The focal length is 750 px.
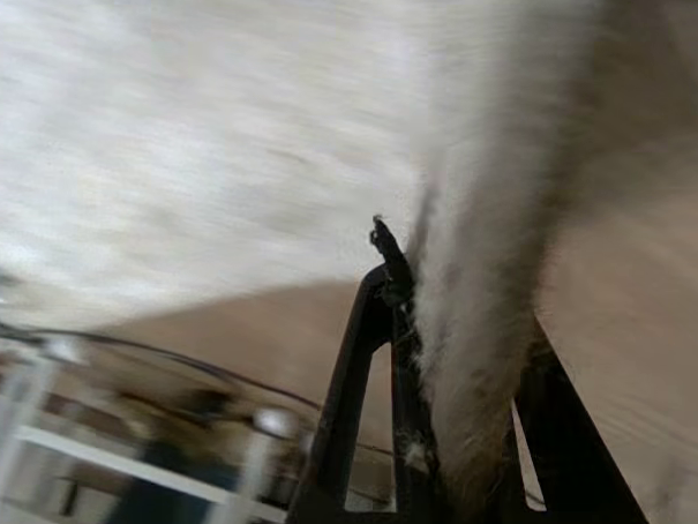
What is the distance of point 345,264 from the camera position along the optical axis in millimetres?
538

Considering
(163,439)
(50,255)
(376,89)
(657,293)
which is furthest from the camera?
(163,439)

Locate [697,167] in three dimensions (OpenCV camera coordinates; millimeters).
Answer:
(158, -42, 339)

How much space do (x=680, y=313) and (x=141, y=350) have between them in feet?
2.924

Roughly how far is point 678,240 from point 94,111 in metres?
0.328

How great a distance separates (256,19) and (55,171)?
0.281 m

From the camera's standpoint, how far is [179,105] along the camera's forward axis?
396mm

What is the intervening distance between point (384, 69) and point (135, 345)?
903mm

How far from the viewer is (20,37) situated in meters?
0.382

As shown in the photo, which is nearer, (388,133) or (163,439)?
(388,133)

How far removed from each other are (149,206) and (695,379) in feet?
1.398

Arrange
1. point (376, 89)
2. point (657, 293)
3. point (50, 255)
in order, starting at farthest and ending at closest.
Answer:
1. point (50, 255)
2. point (657, 293)
3. point (376, 89)

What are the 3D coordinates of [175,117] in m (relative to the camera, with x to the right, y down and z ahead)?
(-0.091, -0.076, 0.410)

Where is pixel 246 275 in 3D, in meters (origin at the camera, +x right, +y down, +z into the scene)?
(-0.084, 0.012, 0.628)

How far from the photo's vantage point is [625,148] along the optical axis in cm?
34.4

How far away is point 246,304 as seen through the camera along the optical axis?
71.4 centimetres

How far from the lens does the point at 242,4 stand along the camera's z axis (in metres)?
0.307

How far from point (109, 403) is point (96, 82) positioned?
1.652 m

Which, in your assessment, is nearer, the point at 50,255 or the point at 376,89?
the point at 376,89

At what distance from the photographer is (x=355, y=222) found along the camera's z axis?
1.529 feet

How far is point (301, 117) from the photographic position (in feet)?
1.223

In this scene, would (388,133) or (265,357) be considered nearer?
(388,133)

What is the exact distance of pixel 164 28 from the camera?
0.338 meters
